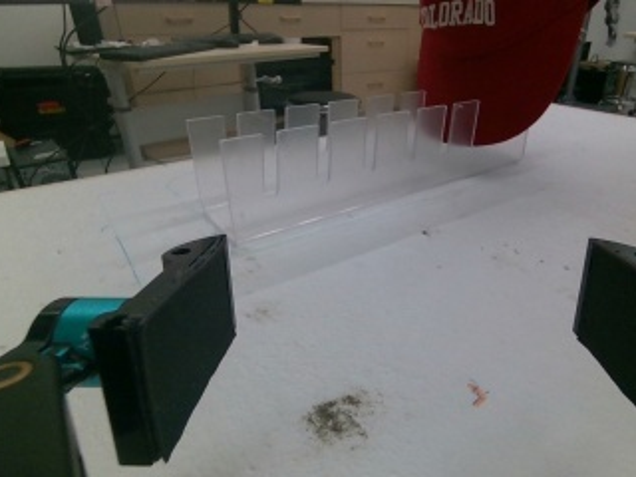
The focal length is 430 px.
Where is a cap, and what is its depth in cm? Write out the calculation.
Position in the image: (501, 60)
Edge pixels: (418, 73), (565, 73)
Size in the image = 565 − 418 = 147 px
True size ≈ 12.6 cm
Depth = focal length × true size ÷ size in the image = 430 × 12.6 ÷ 147 = 36.9 cm
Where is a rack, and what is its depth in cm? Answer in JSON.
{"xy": [338, 163], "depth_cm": 29.9}
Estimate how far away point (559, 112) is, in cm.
63.6
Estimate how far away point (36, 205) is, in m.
0.331
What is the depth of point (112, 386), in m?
0.063
